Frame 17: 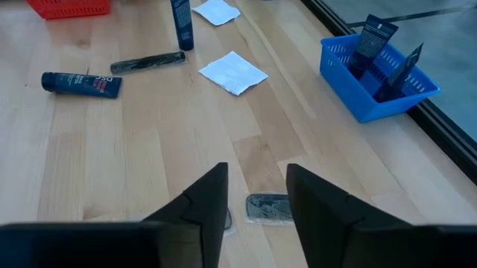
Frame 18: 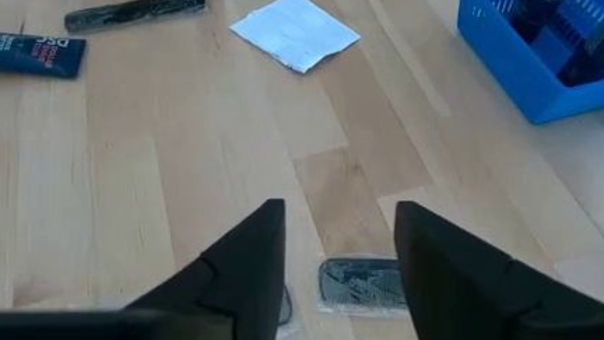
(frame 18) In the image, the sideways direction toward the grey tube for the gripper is left.
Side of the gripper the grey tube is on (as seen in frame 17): left
